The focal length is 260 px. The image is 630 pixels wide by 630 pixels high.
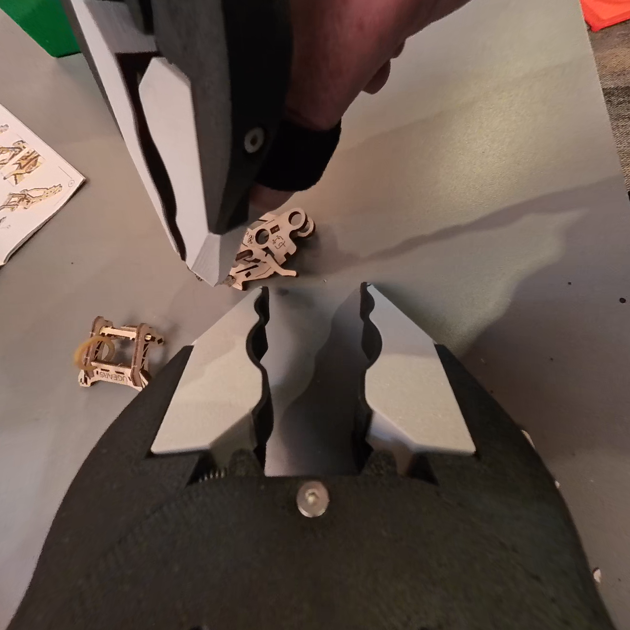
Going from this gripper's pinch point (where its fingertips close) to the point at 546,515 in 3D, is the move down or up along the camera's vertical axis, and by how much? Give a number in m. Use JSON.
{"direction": "down", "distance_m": 0.054}

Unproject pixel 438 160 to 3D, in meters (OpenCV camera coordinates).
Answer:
(0.078, -0.098, 0.168)

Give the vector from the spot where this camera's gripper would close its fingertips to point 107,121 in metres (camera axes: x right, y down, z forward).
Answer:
(-0.176, -0.148, 0.072)

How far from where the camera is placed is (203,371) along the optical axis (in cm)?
8.1

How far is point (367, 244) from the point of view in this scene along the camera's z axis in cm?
16.1

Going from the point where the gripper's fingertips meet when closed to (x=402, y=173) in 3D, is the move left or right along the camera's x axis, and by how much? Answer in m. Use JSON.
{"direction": "right", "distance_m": 0.056}

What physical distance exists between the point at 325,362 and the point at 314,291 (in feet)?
0.138

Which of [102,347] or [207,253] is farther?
[102,347]

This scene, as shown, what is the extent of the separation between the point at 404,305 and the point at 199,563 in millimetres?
135

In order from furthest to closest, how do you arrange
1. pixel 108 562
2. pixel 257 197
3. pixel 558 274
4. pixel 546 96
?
pixel 546 96
pixel 558 274
pixel 257 197
pixel 108 562

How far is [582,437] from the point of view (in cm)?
12.1

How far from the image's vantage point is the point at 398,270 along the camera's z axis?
154 mm

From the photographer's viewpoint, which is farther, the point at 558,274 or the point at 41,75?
the point at 41,75

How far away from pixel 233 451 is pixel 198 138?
0.252 feet

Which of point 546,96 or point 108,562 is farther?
point 546,96

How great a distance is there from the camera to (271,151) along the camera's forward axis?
0.257 feet

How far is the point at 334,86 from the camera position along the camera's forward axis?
67 mm

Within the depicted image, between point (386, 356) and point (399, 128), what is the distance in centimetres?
17.0

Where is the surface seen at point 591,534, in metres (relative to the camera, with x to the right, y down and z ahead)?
(0.117, 0.093, 0.112)

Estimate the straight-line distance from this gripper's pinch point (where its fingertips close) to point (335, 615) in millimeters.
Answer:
128

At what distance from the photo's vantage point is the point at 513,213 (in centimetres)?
15.2

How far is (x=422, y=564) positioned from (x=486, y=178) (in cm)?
19.1

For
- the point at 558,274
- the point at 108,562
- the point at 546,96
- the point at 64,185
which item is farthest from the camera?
the point at 64,185

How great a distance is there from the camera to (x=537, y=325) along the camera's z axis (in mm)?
135

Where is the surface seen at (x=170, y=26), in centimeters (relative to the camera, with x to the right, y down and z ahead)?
(-2.7, -5.4, 4.9)

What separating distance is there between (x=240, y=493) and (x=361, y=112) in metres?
0.228

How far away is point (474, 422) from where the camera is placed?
67mm
